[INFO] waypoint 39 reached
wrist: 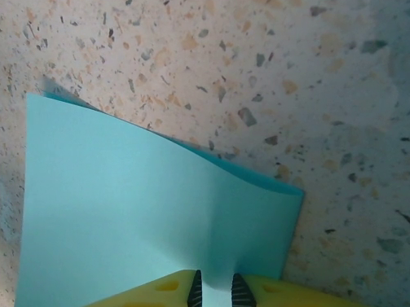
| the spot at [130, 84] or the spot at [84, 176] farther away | The spot at [84, 176]. |
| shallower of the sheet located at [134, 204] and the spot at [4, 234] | The sheet located at [134, 204]. |
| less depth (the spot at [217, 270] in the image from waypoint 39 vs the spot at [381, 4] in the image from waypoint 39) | The spot at [381, 4] in the image from waypoint 39. |
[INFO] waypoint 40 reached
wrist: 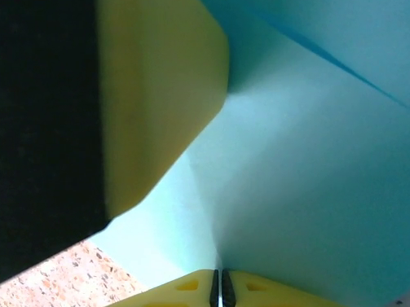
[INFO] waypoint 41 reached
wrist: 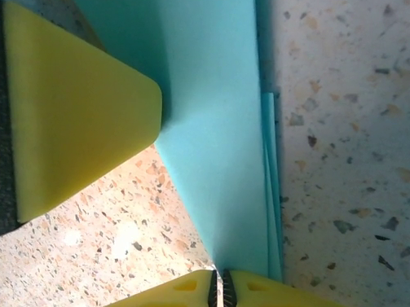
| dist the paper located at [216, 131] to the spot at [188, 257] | 0.046 m. |
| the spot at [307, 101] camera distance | 0.067 m. |
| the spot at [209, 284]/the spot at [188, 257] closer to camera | The spot at [209, 284]. |
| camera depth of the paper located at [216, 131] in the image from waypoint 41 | 0.077 m. |
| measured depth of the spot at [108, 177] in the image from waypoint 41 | 0.109 m. |
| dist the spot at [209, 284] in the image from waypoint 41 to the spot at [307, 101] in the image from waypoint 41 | 0.049 m. |
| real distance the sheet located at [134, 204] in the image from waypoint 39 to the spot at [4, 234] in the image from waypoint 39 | 0.118 m. |
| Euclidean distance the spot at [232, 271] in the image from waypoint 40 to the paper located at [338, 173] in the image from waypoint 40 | 0.040 m. |
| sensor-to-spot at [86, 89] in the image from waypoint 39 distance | 0.101 m. |
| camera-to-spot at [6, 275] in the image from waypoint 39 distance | 0.198 m. |
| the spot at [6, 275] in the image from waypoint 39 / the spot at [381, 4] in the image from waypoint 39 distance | 0.234 m. |
